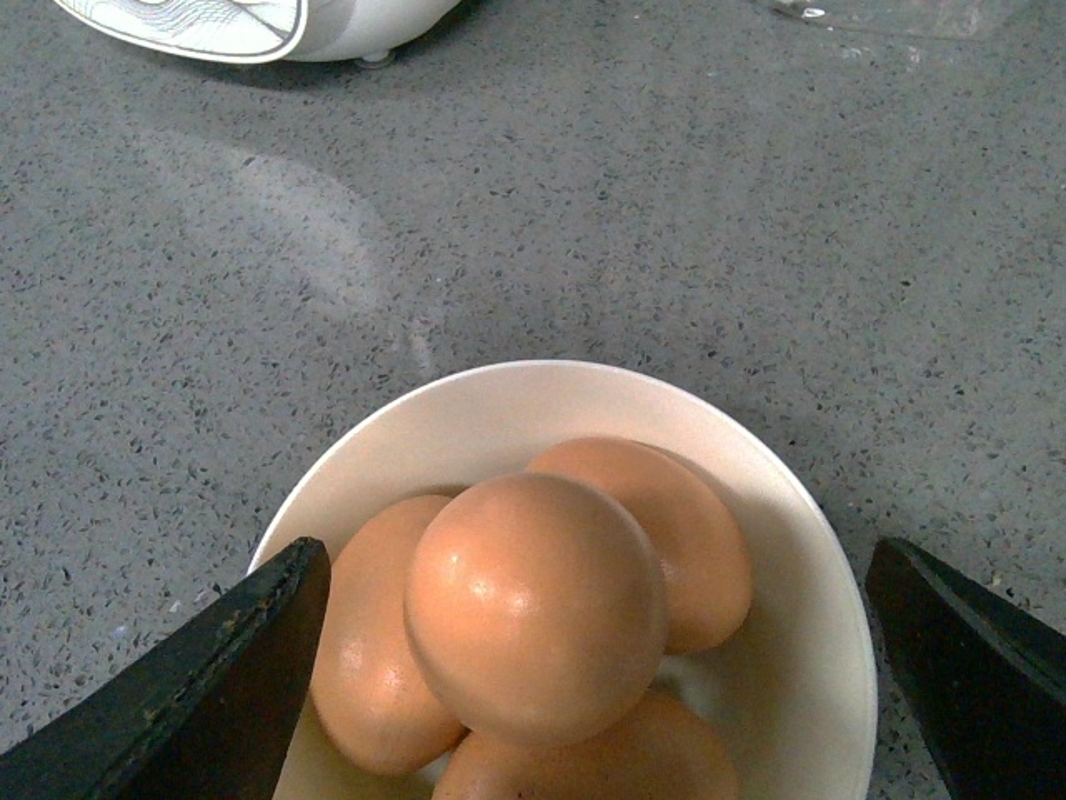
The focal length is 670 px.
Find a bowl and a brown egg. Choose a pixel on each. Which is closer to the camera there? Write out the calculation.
Bowl: at (468, 432), depth ≈ 15.2 cm
Brown egg: at (538, 592), depth ≈ 8.8 cm
Comparison: 8.8 < 15.2
Answer: brown egg
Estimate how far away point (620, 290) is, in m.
0.221
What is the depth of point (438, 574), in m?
0.094
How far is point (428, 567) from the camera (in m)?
0.096
